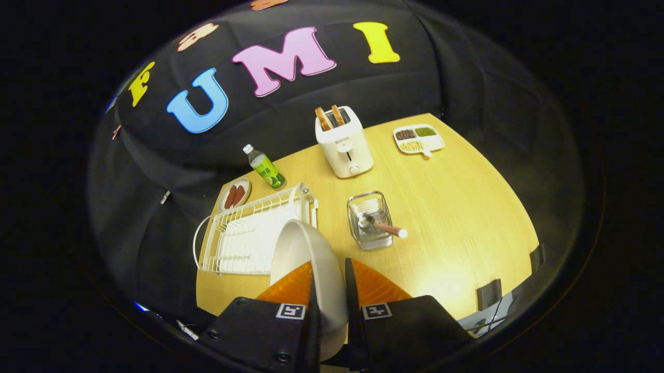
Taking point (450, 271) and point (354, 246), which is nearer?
point (450, 271)

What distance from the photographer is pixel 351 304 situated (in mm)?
74

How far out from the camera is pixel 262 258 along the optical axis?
1.309ft

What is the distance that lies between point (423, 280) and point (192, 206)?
1143 millimetres

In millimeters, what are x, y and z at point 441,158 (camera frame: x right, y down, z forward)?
(311, -118, 423)

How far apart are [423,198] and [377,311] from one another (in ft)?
1.190

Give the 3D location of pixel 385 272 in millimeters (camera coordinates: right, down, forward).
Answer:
(97, 179, 290)

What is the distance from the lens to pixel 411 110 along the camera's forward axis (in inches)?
26.75

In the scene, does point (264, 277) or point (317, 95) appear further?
point (317, 95)

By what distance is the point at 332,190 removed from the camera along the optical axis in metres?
0.485

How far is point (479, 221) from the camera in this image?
272 mm

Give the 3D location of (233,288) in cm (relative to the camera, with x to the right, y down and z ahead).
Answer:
(-31.5, 33.5, 37.0)

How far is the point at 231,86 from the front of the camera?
0.441 m

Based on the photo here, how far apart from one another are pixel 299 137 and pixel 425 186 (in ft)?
1.855

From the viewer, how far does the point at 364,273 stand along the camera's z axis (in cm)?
10.9

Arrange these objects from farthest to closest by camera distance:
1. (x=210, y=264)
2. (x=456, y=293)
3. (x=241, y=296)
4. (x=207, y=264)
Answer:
(x=210, y=264)
(x=207, y=264)
(x=241, y=296)
(x=456, y=293)

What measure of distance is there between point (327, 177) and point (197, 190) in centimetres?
85.8

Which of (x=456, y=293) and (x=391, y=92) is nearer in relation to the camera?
(x=456, y=293)

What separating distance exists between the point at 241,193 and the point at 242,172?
0.247 metres

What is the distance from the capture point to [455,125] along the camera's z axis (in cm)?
69.5

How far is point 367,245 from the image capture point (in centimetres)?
32.5

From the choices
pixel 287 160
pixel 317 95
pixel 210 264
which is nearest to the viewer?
pixel 210 264

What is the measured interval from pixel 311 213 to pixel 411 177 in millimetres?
288
